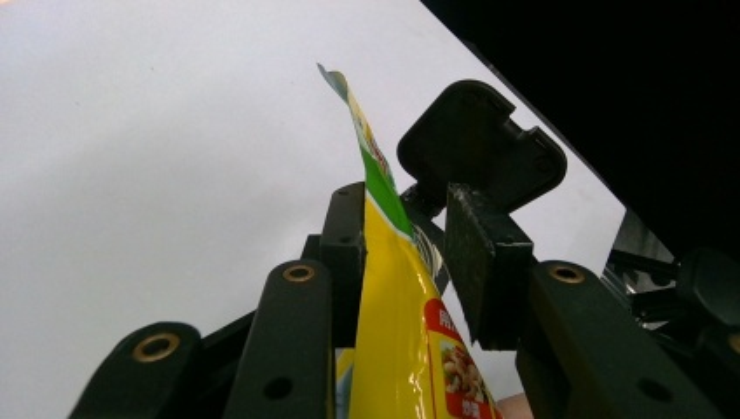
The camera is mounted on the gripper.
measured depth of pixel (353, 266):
8 cm
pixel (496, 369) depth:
31 cm
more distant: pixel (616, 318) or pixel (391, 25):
Pixel (391, 25)
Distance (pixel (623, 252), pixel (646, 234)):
17 cm
